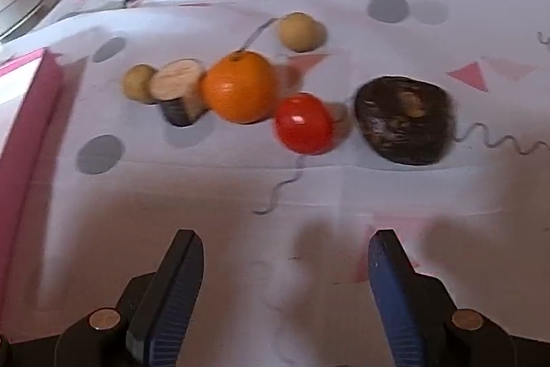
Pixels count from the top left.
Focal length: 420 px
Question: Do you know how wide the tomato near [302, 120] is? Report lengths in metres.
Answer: 0.028

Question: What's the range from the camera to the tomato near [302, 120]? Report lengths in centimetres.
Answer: 19.3

